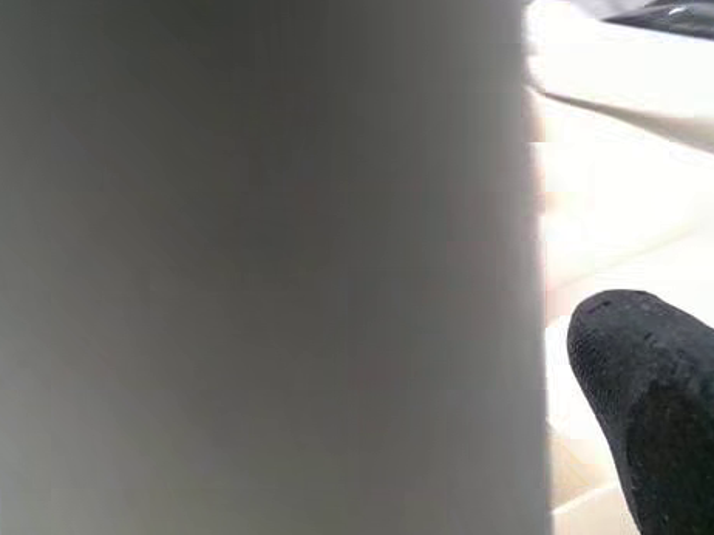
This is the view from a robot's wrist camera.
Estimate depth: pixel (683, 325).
7.9 centimetres
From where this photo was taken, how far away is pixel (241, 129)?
6.1 centimetres
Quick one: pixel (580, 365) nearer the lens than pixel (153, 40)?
no
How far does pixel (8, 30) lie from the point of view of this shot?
7.1 centimetres
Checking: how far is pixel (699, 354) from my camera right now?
6.9 centimetres
